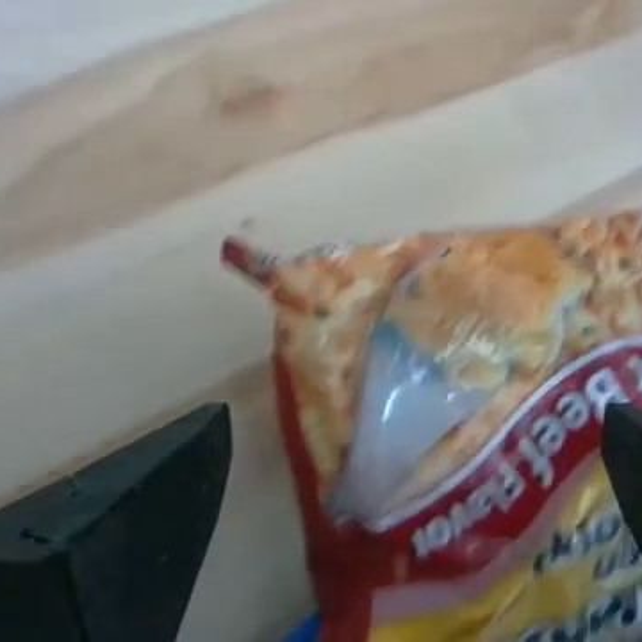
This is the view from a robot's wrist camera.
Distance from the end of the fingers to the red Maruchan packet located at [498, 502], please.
0.8 inches
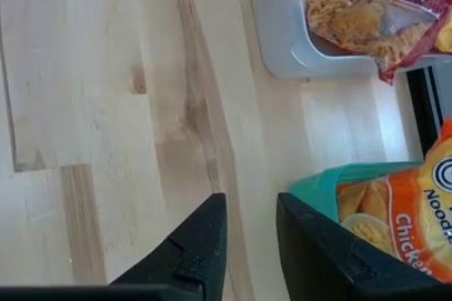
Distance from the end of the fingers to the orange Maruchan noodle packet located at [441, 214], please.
7.1 inches
